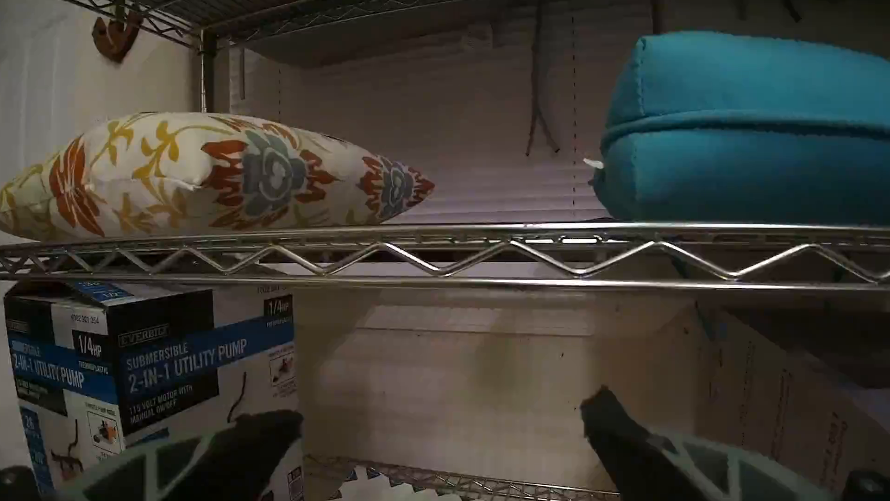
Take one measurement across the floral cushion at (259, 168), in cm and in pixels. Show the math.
Real size ≈ 37.7 cm
Edges: (10, 180), (399, 162)
Size in pixels = √((399 - 10)² + (180 - 162)²) = 389 px
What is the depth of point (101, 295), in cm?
34.9
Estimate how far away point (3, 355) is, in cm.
126.5
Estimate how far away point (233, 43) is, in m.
0.740
